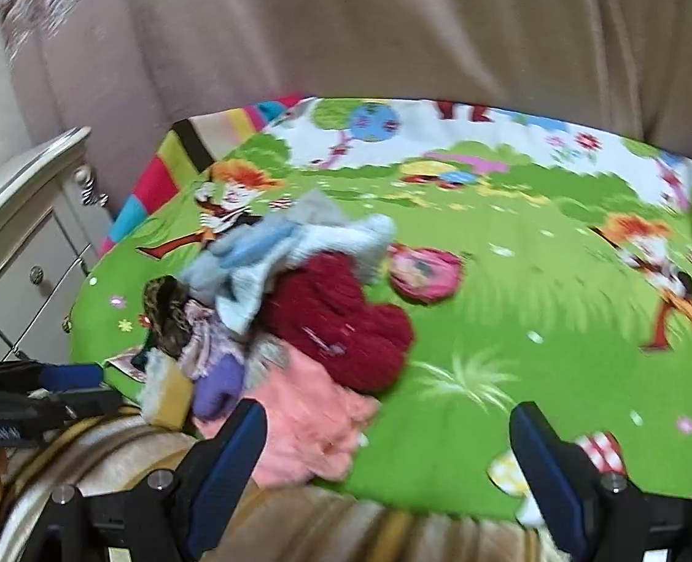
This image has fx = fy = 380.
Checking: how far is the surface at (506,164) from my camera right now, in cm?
55.4 centimetres
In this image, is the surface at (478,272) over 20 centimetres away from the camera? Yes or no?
yes
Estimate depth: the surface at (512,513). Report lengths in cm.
19.9 centimetres
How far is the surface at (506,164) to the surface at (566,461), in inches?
22.6 inches
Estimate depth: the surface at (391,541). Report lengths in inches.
6.6 inches
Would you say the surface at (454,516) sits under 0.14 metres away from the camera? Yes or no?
no
